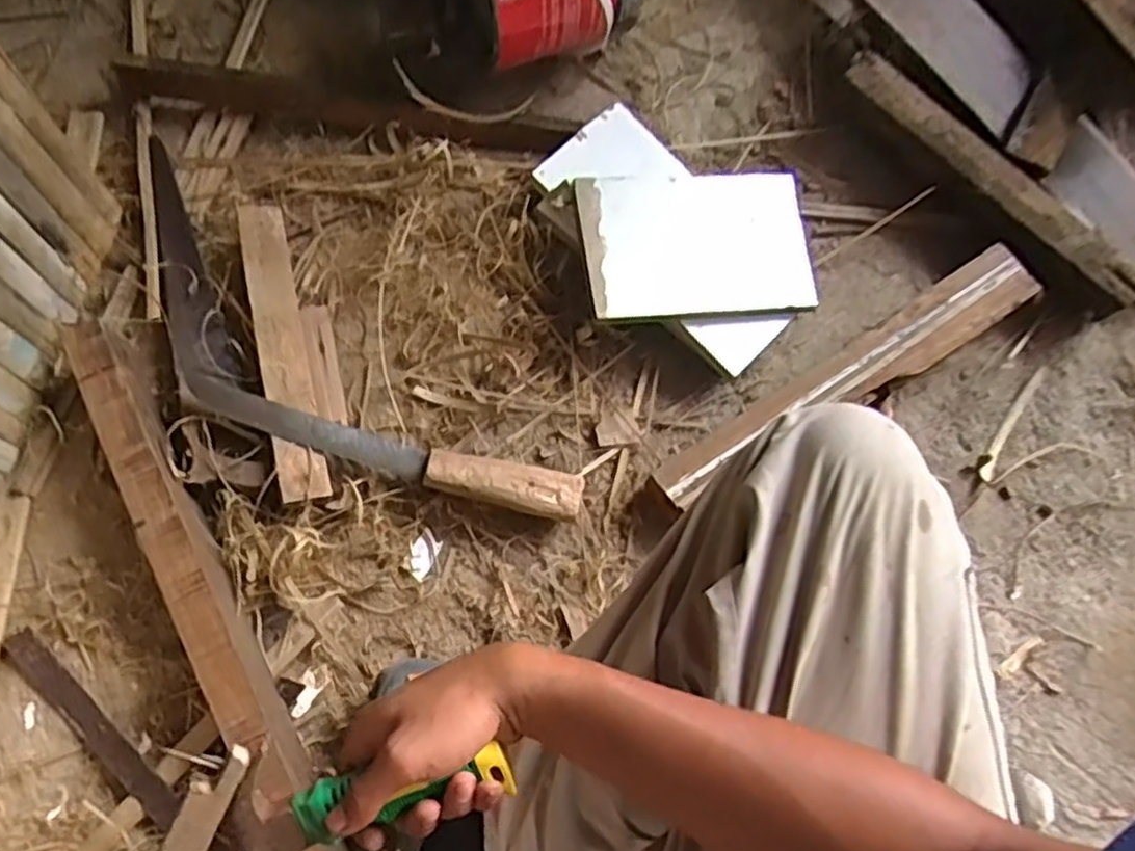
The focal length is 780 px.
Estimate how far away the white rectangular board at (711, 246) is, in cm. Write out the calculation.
Edge pixels: (583, 251), (806, 242)
Real size ≈ 22.2 cm
Apparent size = √((806 - 583)² + (251 - 242)²) = 223 px
Depth = focal length × real size / apparent size = 780 × 22.2 / 223 = 77.7 cm
